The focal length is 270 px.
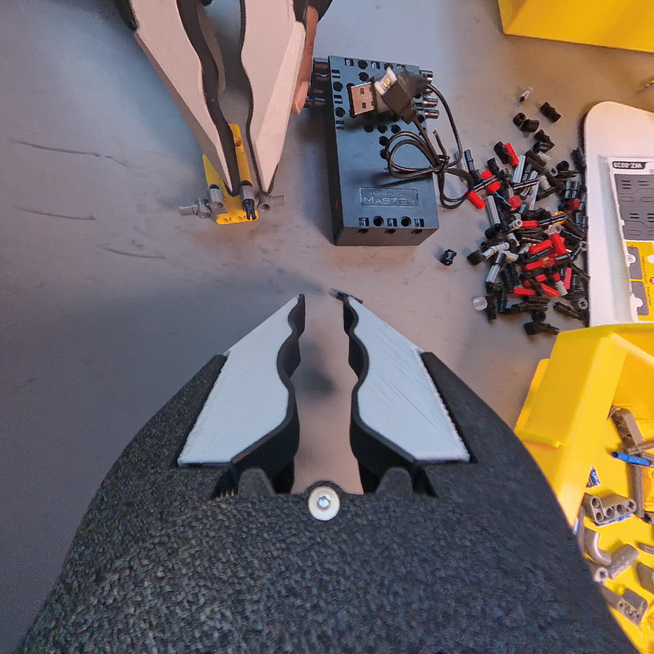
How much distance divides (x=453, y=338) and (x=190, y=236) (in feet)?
0.560

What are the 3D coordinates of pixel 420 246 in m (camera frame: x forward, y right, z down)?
(0.180, 0.062, -0.053)

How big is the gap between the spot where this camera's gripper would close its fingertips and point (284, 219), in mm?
59

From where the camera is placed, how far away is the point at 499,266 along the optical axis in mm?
182

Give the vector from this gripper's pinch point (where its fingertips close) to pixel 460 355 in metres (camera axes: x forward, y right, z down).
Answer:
(0.023, 0.085, 0.033)

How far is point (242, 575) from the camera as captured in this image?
0.141ft

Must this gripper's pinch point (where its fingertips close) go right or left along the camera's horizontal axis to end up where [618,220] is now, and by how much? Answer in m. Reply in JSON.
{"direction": "right", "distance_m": 0.210}

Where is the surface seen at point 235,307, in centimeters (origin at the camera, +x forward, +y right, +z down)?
(15.6, -5.2, -1.1)

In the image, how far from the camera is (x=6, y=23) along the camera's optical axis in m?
0.152

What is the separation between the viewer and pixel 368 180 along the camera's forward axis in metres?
0.151

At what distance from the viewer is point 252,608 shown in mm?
40

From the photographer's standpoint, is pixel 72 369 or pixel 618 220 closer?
pixel 72 369

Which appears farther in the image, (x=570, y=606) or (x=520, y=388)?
(x=520, y=388)

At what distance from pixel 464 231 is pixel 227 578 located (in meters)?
0.208

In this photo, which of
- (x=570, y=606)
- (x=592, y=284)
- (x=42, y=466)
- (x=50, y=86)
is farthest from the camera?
(x=592, y=284)

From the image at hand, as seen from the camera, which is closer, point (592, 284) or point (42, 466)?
point (42, 466)

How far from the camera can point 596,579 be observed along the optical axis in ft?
0.524

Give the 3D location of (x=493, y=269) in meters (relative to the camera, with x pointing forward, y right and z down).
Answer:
(0.181, 0.110, -0.038)

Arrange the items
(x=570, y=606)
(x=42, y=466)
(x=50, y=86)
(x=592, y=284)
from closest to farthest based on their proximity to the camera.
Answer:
(x=570, y=606) → (x=42, y=466) → (x=50, y=86) → (x=592, y=284)

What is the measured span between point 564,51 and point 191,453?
371 mm

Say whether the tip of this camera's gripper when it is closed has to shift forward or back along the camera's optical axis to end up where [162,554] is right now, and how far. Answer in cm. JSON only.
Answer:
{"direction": "back", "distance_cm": 10.8}

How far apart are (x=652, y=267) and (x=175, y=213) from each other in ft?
1.054

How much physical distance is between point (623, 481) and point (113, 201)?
1.168ft

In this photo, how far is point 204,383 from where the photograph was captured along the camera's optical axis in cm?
8.3

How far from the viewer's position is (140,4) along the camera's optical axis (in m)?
0.102

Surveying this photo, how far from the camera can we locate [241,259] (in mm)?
160

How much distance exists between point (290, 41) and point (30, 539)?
24.4cm
